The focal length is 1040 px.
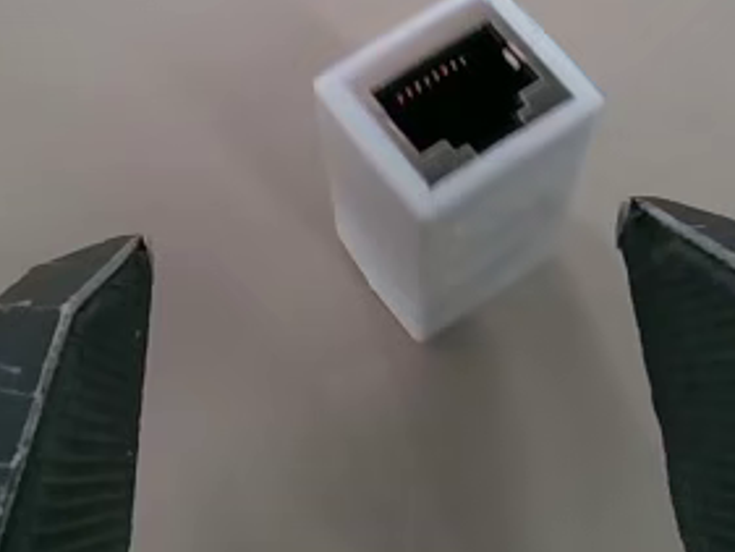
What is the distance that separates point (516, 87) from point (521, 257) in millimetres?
24

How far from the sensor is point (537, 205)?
4.63 inches

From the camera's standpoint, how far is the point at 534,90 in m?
0.107

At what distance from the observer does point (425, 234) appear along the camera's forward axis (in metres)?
0.104

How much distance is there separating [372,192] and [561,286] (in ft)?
0.106

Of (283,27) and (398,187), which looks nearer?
(398,187)

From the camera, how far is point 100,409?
0.078 m

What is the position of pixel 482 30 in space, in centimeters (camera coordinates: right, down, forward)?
(1.2, -2.7, 11.1)

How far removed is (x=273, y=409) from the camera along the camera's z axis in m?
0.126

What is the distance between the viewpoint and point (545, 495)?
0.120 meters

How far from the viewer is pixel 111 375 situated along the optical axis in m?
0.082

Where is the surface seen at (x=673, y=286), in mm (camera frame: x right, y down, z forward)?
(27, 1, 93)

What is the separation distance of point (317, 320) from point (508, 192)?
0.109 feet

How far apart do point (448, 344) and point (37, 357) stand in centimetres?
6.7

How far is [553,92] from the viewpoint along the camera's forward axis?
10.7cm

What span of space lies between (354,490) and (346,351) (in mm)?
17

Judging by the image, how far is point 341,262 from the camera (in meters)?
0.134

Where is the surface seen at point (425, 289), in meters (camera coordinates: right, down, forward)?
(0.006, 0.001, 0.115)

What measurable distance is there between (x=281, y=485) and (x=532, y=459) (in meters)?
0.029
